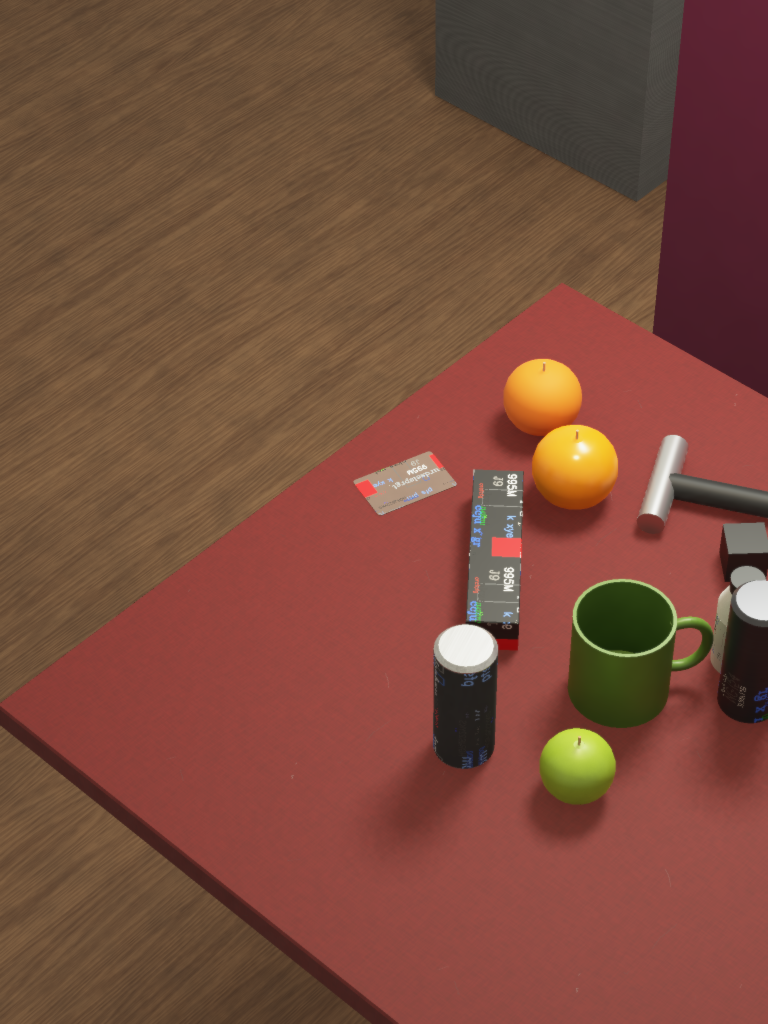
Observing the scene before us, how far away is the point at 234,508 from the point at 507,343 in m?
1.042

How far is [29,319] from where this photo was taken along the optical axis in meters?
3.623

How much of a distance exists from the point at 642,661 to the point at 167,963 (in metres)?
1.059

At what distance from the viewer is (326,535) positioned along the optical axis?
2.170 metres

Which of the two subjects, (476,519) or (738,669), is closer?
(738,669)

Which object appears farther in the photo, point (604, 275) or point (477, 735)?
point (604, 275)

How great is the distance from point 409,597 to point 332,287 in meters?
1.619

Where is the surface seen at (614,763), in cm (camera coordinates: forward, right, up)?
(192.9, 19.3, -21.0)

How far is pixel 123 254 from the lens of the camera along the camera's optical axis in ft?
12.247

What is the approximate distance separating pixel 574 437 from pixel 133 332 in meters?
1.570

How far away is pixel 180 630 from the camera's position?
6.851 ft

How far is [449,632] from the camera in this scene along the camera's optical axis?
1.905 metres

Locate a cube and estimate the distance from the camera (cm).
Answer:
[743, 547], 210.0 cm

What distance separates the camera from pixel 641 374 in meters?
2.322

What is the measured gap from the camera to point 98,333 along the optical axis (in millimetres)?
3598

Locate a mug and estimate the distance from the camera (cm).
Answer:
[626, 630], 204.0 cm

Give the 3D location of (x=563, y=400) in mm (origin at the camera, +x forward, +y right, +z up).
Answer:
(2214, 172, 107)

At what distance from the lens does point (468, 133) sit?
12.961 ft

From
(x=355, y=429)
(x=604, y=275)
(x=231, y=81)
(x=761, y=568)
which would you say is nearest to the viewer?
(x=761, y=568)
